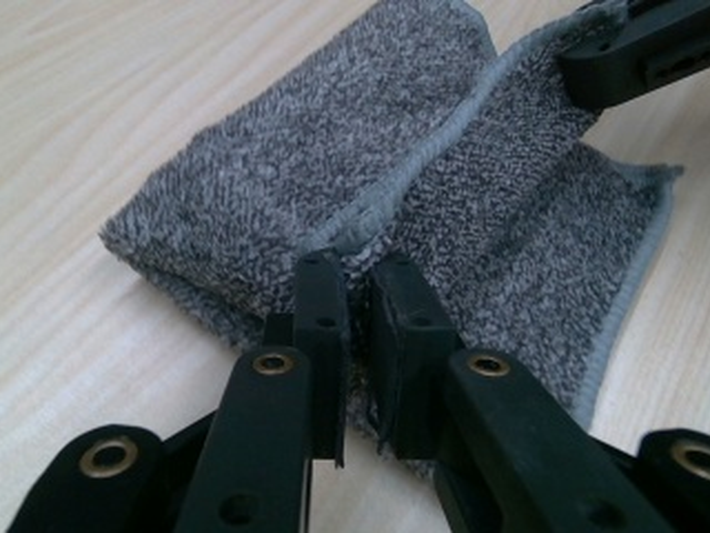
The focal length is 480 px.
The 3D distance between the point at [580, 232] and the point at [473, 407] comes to 126 millimeters.
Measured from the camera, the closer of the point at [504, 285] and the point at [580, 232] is the point at [504, 285].
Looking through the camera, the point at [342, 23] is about 229 millimeters away.
